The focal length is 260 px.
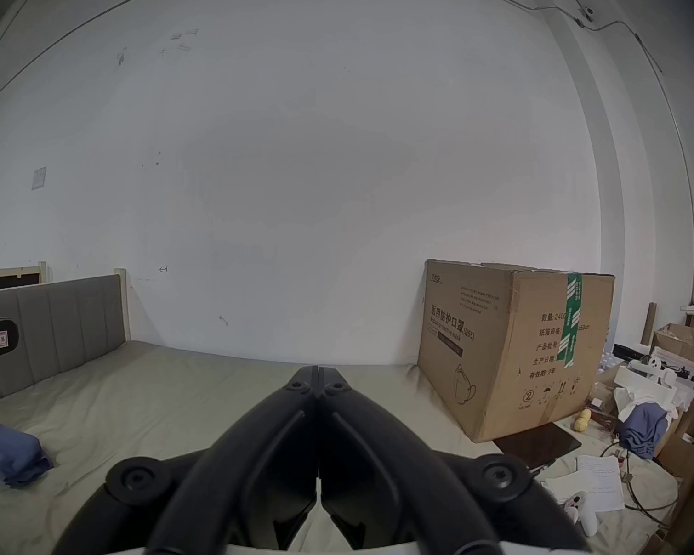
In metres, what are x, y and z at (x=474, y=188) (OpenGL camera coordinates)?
(0.642, 0.424, -1.153)

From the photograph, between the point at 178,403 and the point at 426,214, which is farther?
the point at 426,214

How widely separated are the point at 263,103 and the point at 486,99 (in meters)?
1.207

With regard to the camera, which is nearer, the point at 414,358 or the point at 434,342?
the point at 434,342

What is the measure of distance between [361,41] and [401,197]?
0.925 m

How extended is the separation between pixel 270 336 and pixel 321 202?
2.128ft

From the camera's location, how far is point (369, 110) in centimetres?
107.6

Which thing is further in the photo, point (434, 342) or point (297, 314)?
point (297, 314)

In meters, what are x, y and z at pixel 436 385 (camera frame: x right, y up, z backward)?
(0.362, -0.428, -0.959)

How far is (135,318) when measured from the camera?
1.077 m

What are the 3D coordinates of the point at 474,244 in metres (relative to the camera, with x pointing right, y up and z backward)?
(0.629, 0.151, -1.185)

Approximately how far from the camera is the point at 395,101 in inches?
42.48

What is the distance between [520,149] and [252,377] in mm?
1765

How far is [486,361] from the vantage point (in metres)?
0.654

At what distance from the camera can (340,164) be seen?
1.096m

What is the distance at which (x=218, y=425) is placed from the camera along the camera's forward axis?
61.2 cm

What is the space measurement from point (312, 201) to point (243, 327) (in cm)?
65.9

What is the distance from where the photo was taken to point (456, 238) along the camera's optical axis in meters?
1.175

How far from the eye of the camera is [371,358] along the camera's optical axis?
120.1 centimetres

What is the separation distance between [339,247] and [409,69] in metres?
1.027

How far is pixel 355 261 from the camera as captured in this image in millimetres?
1148
